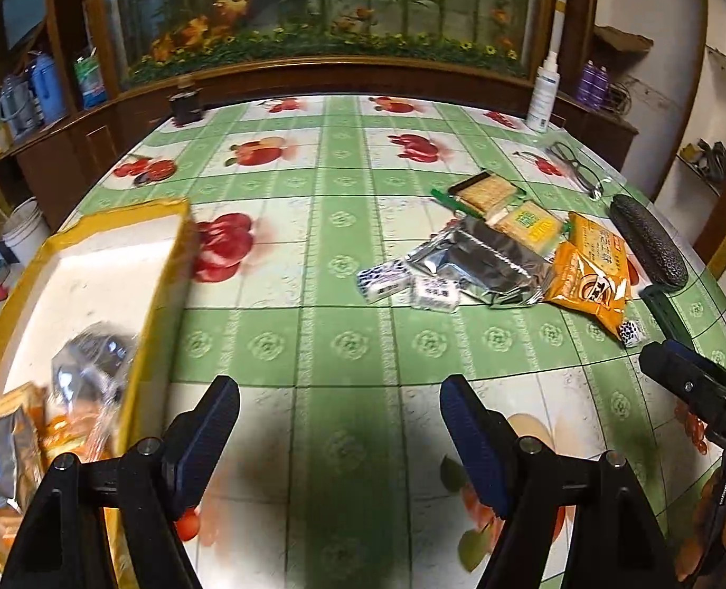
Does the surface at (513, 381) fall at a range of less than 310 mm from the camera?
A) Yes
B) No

A

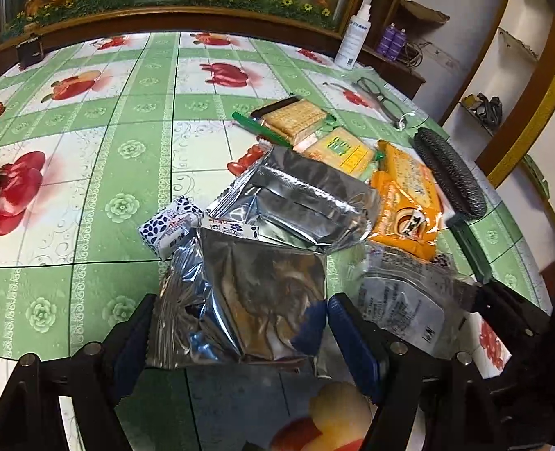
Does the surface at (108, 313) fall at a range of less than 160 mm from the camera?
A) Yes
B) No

A

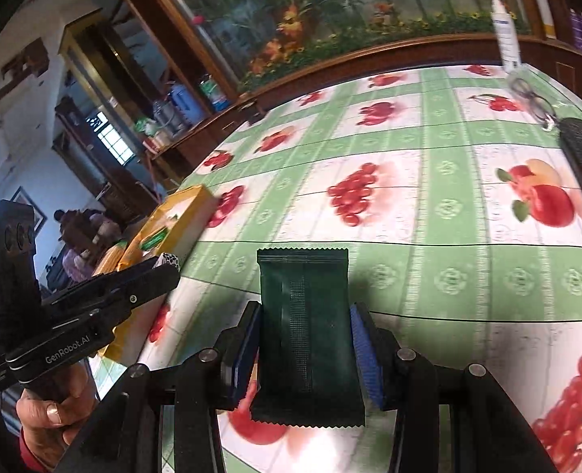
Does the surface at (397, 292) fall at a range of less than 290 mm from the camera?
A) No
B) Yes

B

